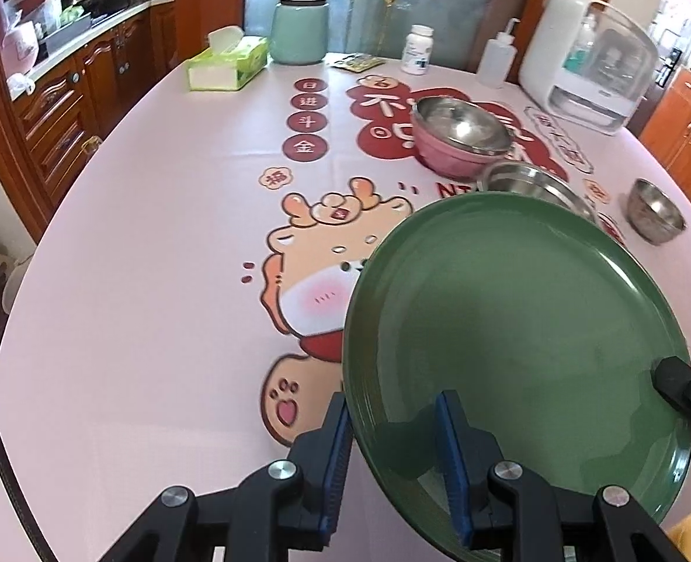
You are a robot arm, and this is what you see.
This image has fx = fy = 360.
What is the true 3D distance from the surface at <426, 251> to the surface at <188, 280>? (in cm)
around 21.7 cm

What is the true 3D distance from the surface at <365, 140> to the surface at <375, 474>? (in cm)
around 41.1 cm

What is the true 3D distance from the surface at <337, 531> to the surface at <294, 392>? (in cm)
around 9.8 cm

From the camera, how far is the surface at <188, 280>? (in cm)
around 28.5 cm

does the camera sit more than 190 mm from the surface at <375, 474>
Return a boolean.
false

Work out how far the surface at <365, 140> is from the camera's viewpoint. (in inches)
around 17.0 in

